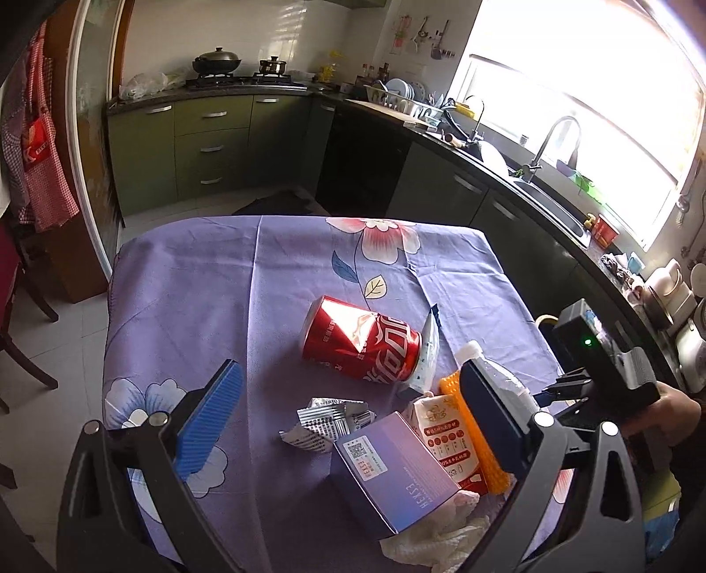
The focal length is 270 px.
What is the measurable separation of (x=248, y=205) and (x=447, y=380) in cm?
171.9

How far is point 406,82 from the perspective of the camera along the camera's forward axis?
1412 mm

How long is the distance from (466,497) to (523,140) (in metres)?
1.57

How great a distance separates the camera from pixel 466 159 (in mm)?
847

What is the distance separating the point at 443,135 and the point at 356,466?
1.14 m

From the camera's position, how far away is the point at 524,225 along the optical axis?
2.472 ft

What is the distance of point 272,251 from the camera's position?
1.162 feet

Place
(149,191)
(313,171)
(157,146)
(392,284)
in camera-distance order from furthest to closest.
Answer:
(313,171) > (149,191) > (157,146) > (392,284)

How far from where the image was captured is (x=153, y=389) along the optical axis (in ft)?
0.65

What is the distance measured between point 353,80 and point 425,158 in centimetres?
122.4

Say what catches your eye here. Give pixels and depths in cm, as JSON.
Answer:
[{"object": "crumpled silver foil wrapper", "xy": [326, 421], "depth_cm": 16.7}, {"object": "dented red Coca-Cola can", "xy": [364, 341], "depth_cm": 23.9}, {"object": "purple cardboard box", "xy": [392, 469], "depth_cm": 14.1}, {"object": "worktop", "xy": [198, 282], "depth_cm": 29.3}]

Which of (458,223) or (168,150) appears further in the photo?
(168,150)

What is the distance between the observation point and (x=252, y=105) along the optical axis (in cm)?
123.9

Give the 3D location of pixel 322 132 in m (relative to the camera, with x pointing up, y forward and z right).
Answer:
(0.949, 1.444, -0.169)

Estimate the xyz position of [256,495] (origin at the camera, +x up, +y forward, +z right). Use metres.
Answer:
(-0.171, 0.166, -0.078)

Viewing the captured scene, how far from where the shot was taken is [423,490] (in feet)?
0.42

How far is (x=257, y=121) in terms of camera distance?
4.395 ft

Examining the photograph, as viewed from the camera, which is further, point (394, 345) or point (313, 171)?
point (313, 171)
